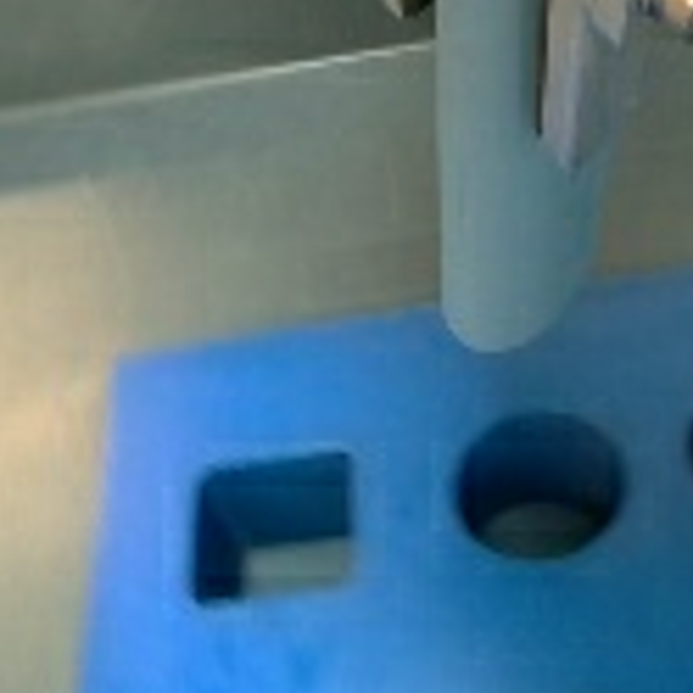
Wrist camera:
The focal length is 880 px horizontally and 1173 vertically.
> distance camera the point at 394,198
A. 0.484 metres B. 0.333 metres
B
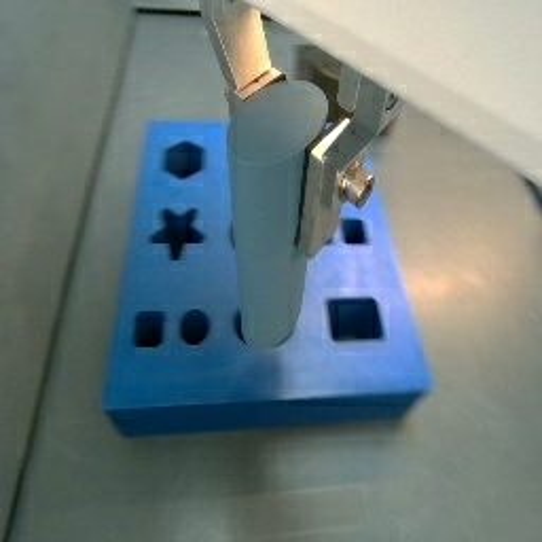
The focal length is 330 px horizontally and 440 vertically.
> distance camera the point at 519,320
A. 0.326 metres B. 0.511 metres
A
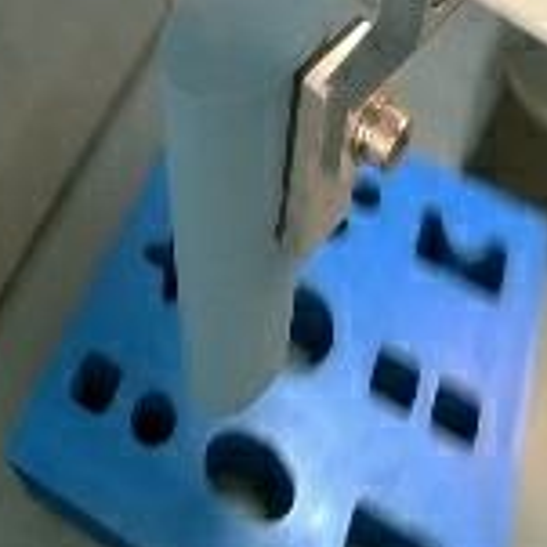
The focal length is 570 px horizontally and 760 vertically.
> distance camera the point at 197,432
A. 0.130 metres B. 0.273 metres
B
